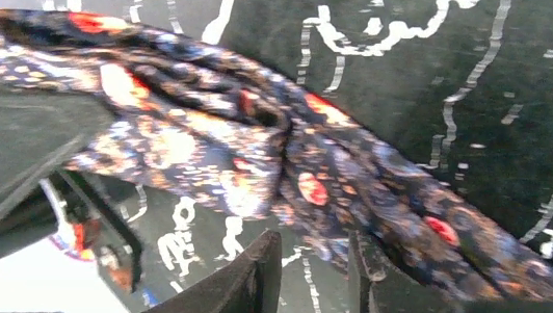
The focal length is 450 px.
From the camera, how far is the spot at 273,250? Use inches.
5.9in
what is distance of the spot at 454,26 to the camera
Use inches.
4.2in
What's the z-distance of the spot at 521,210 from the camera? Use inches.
4.4in
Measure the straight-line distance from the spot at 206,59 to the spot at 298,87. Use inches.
1.4in
